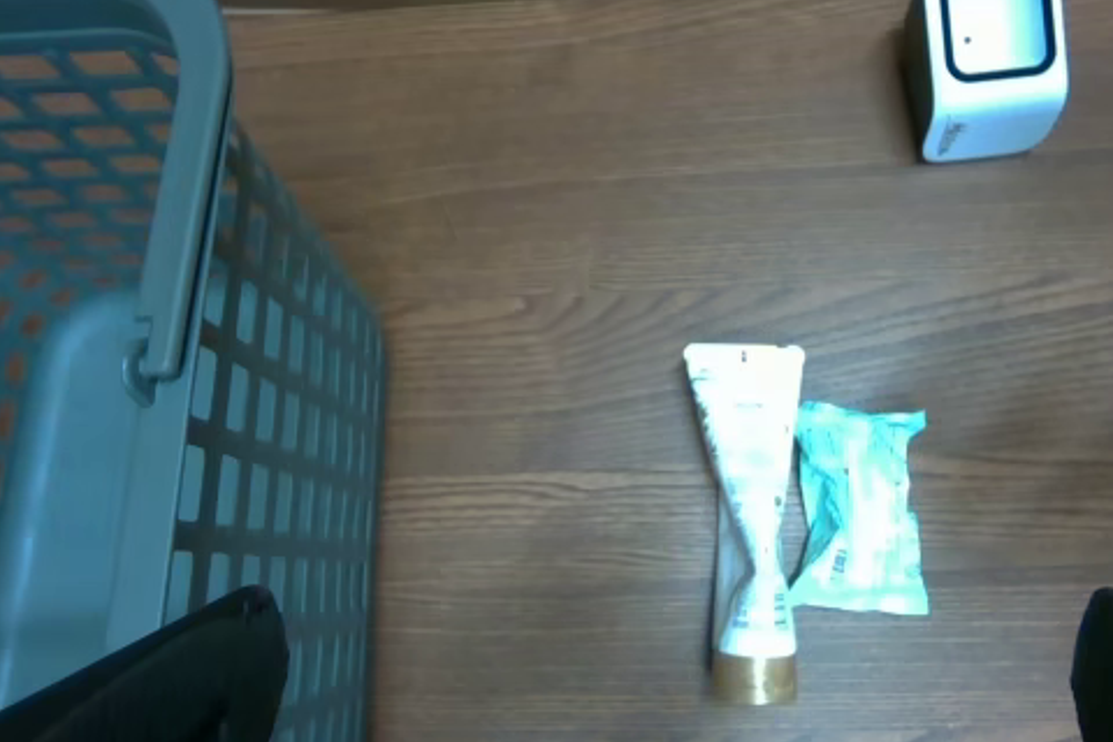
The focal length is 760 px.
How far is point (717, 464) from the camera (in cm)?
46.1
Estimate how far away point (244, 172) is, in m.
0.304
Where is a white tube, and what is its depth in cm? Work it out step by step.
Position in the image: (743, 374)
Edges: (735, 701), (744, 346)
Size in the image = √((744 - 735)² + (701 - 346)²) = 355 px
True size ≈ 20.8 cm
Distance = focal length × true size / size in the image = 760 × 20.8 / 355 = 44.5 cm
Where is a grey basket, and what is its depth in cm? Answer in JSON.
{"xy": [156, 348], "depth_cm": 22.7}
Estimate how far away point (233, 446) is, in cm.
28.9
